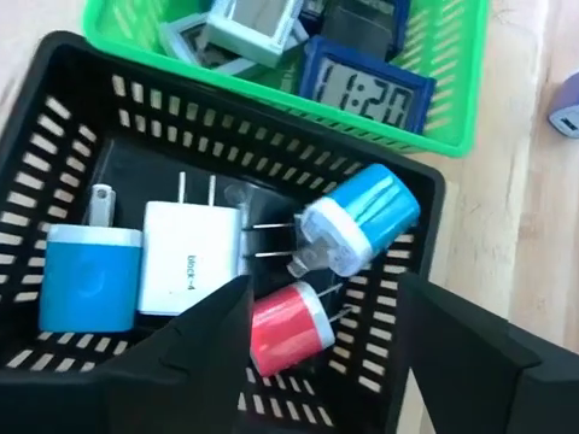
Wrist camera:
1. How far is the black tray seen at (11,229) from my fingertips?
0.106 meters
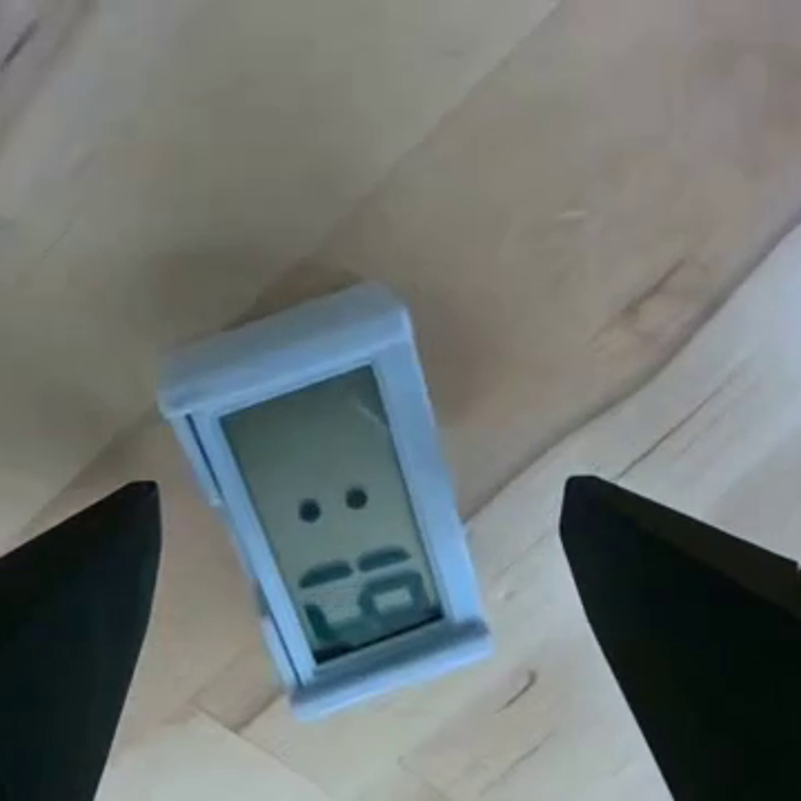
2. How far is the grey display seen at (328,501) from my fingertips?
0.010 meters
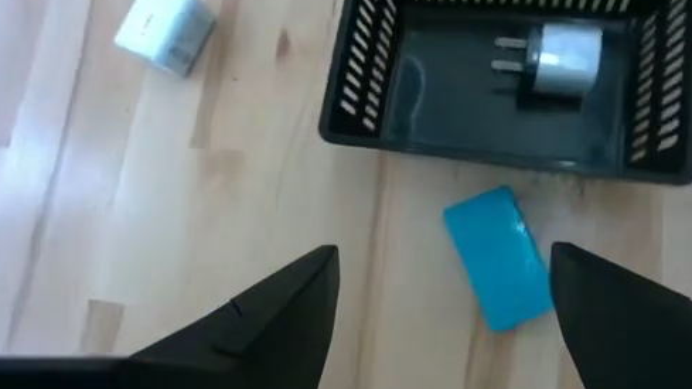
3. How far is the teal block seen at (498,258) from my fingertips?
0.113 meters
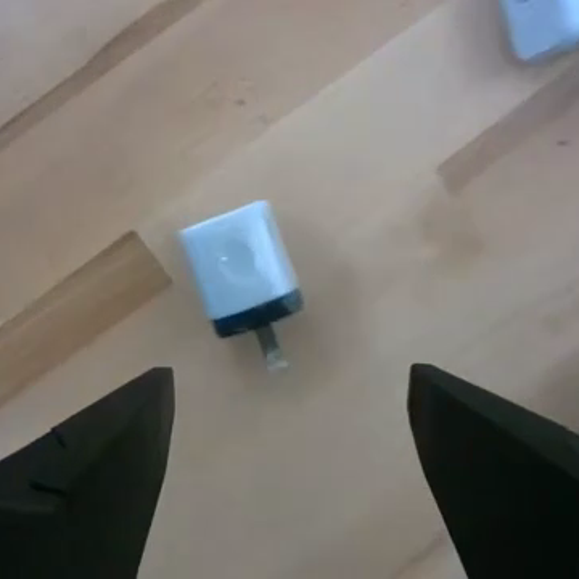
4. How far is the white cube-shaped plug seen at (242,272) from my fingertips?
0.046 meters
